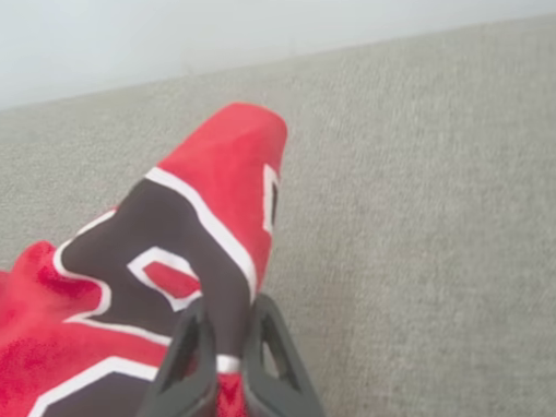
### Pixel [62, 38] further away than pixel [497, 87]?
Yes

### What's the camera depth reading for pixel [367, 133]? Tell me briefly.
Maybe 25.6cm.

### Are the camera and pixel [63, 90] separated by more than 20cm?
Yes

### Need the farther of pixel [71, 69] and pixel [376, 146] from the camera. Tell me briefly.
The farther one is pixel [71, 69].

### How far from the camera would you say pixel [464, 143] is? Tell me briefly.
Somewhere near 22.9cm.

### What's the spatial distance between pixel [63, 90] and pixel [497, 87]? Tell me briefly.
Around 46.0cm, point to point.

